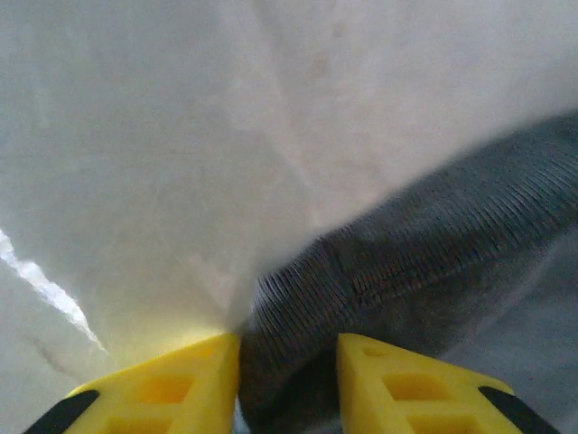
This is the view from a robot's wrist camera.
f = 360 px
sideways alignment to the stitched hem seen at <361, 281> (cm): right by 1.7
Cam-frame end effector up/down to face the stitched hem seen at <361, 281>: up
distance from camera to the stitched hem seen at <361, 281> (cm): 8.2
